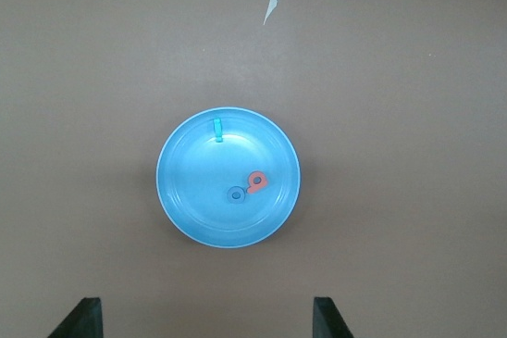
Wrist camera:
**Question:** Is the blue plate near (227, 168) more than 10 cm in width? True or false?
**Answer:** true

